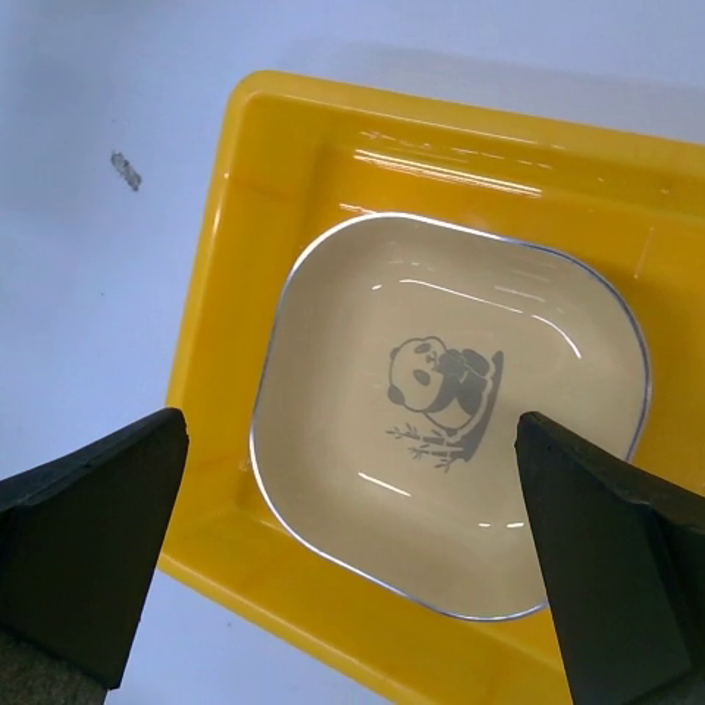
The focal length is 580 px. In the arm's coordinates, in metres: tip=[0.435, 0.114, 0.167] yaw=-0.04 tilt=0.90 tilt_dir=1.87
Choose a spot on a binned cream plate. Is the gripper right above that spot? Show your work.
Binned cream plate: pixel (425, 331)
Where the gripper would land: (455, 385)
Gap right in the image ≈ -0.013 m
Gap up in the image ≈ 0.024 m
Image right, in the arm's axes = (cos(yaw), sin(yaw)) = (cos(-0.04), sin(-0.04)) = (0.999, -0.040)
Image up, in the arm's axes = (-sin(yaw), cos(yaw)) = (0.040, 0.999)
Move = gap right · image right + gap up · image up = -0.013 · (0.999, -0.040) + 0.024 · (0.040, 0.999) = (-0.012, 0.024) m
Target = tip + move = (0.435, 0.114) + (-0.012, 0.024) = (0.423, 0.138) m
Distance to move = √((-0.012)² + 0.024²) = 0.027 m
Lined up (within 0.02 m)? 0.027 ≥ 0.02, so no
